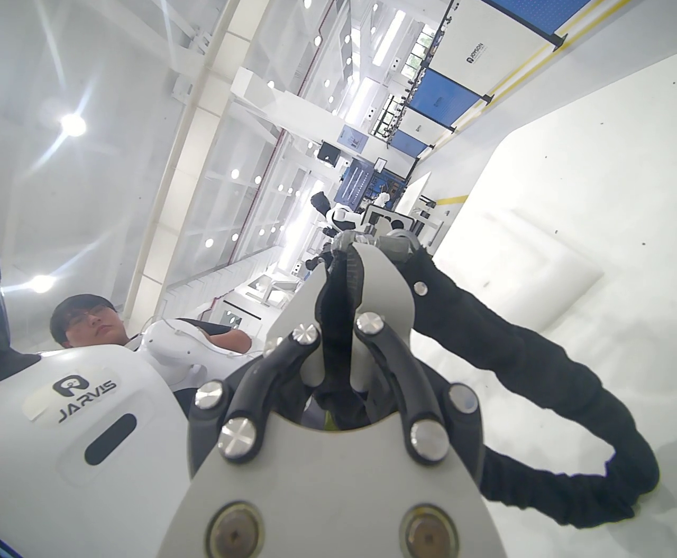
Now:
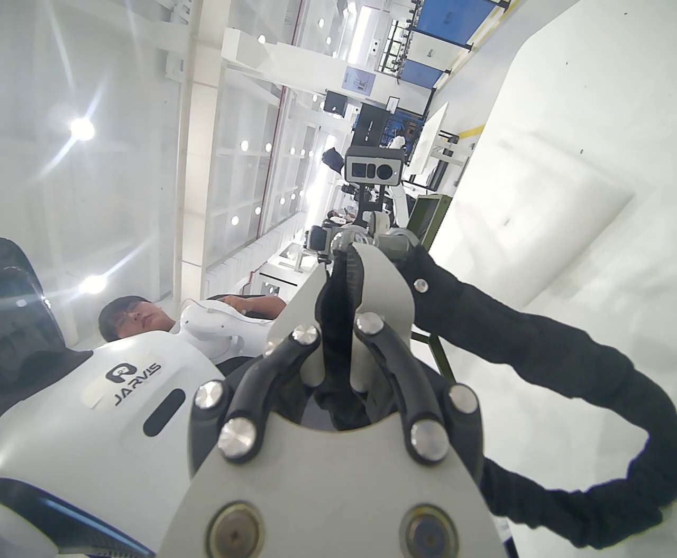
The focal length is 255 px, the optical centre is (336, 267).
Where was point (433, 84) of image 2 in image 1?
[417, 155]
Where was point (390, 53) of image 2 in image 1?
[383, 121]
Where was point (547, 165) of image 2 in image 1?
[528, 238]
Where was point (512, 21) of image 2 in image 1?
[491, 114]
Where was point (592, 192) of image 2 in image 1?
[569, 266]
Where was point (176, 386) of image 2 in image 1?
[129, 410]
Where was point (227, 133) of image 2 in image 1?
[220, 159]
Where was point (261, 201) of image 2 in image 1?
[240, 228]
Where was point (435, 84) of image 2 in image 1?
[419, 155]
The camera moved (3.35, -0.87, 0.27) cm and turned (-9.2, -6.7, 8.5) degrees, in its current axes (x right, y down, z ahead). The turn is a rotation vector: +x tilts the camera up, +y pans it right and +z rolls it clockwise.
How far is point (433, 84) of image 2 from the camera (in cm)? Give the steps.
In image 1: (417, 155)
Lens distortion: too large to triangulate
Depth: about 406.7 cm
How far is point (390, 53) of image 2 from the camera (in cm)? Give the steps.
In image 1: (383, 121)
Lens distortion: too large to triangulate
Depth: about 445.6 cm
